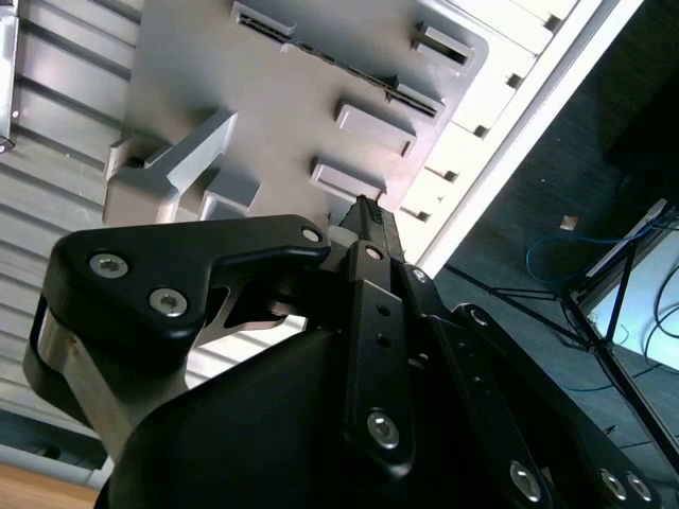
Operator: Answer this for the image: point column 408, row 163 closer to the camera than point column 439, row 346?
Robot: no
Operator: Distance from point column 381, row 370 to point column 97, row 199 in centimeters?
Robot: 35.2
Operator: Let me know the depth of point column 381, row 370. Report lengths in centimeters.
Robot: 7.8
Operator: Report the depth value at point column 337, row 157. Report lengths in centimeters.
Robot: 31.5
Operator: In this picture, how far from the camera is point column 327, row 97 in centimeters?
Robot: 29.3
